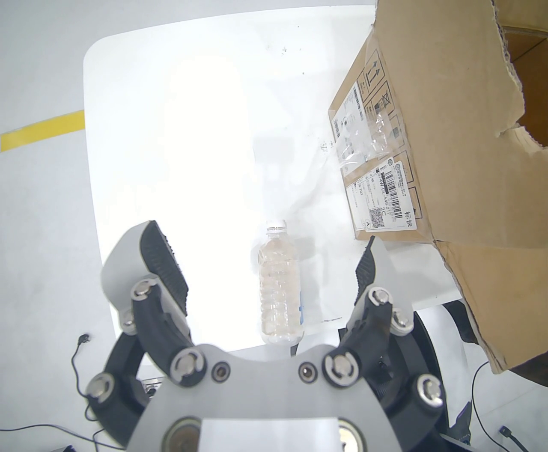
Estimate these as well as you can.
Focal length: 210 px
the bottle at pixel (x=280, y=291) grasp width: 6.4 centimeters
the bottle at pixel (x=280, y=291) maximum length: 17.5 centimeters
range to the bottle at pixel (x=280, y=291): 31.2 centimeters
